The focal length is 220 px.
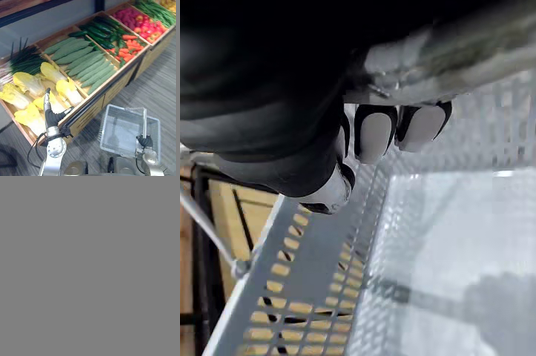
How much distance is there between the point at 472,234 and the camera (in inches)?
11.69

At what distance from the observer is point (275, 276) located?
0.174m

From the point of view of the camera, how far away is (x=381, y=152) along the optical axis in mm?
104

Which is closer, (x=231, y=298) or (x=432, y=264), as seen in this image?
(x=231, y=298)

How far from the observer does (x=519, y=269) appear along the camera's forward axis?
26.2 cm

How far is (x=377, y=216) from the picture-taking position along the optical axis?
352mm

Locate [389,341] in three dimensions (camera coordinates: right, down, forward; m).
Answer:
(0.037, 0.196, 0.267)

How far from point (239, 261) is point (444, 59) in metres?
0.175

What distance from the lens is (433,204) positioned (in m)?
0.336

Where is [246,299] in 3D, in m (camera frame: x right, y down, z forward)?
(-0.083, 0.090, 0.154)

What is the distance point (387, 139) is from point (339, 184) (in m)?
0.029

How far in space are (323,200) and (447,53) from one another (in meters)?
0.061

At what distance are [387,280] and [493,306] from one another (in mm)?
120

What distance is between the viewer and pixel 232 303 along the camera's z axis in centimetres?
15.1

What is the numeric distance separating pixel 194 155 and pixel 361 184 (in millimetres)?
244

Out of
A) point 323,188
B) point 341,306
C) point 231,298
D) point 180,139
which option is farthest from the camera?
point 341,306

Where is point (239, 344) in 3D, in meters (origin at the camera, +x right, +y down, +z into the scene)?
(-0.086, 0.122, 0.149)

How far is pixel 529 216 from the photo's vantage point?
0.918 ft

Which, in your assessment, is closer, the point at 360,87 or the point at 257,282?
the point at 360,87

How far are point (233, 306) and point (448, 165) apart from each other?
0.306 meters

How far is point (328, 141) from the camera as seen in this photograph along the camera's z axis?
0.068 meters

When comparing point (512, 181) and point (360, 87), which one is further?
point (512, 181)

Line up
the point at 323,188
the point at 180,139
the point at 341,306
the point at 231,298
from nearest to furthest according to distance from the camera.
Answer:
1. the point at 180,139
2. the point at 323,188
3. the point at 231,298
4. the point at 341,306
